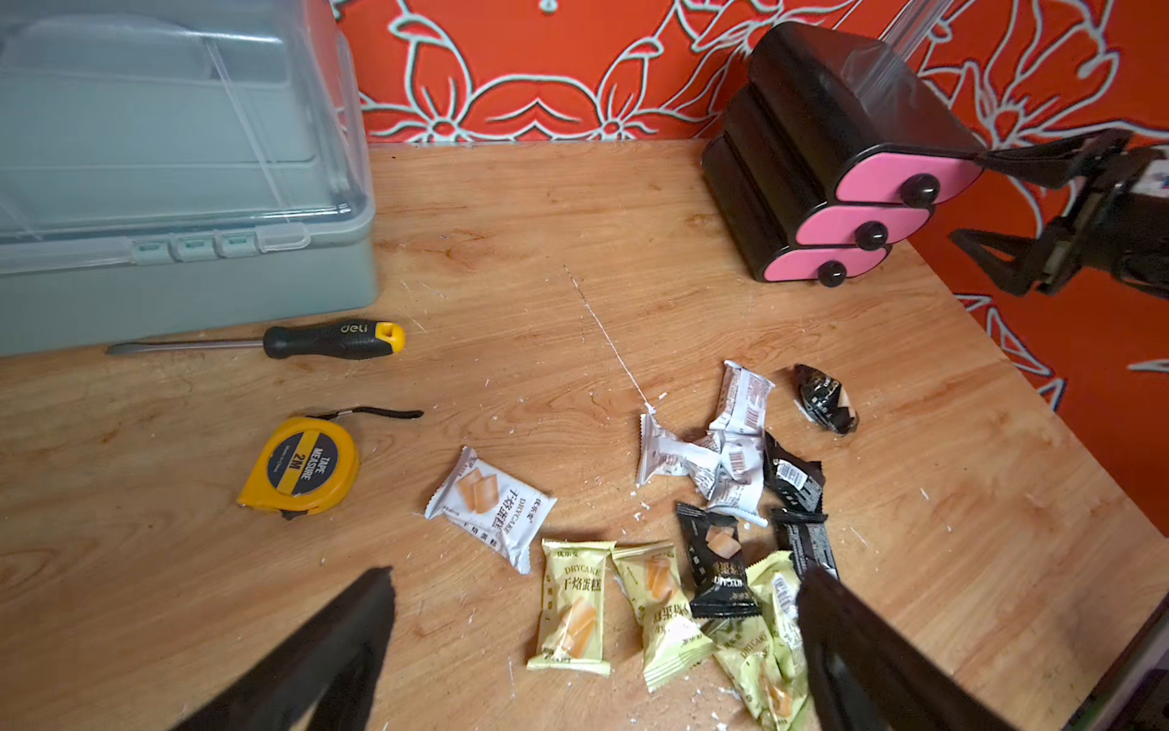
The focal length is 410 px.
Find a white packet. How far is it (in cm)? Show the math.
Location: (484, 501)
Edges: (444, 480), (536, 534)
Size in pixels = sqrt((536 - 444)^2 + (534 - 480)^2) = 107 px
Real size: about 7.5 cm
Depth = focal length * real size / size in pixels = 410 * 7.5 / 107 = 28.7 cm
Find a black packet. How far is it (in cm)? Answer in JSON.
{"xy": [822, 391], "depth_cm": 42.0}
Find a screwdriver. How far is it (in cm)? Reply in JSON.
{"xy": [355, 339], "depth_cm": 32.3}
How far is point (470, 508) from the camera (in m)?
0.290
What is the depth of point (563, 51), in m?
0.480
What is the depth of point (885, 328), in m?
0.525
